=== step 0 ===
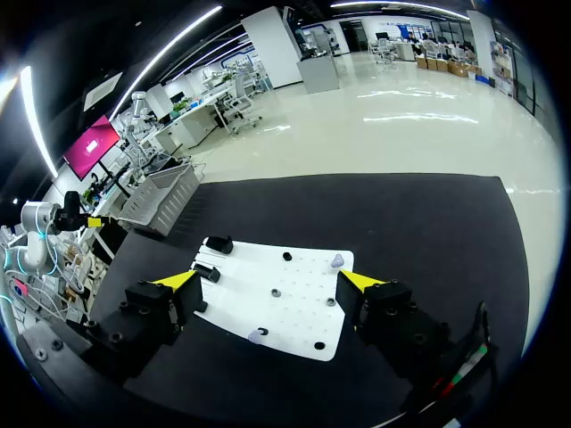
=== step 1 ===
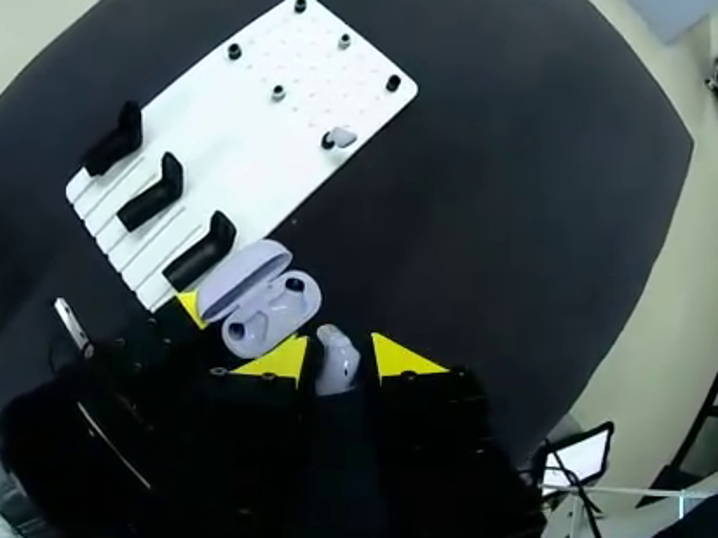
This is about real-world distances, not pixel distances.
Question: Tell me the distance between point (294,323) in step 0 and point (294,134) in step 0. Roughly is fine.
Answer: 8ft.

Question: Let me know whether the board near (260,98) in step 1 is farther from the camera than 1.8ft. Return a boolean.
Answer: False

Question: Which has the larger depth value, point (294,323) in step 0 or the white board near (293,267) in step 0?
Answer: The white board near (293,267) in step 0.

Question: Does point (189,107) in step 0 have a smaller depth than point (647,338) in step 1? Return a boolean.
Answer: False

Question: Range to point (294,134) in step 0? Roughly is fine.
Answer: 7ft.

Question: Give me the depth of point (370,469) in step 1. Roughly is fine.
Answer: 1ft.

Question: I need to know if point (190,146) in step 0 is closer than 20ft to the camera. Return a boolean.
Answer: True

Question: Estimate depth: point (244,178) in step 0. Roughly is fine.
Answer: 7ft.

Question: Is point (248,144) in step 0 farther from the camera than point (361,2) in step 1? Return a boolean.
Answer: True

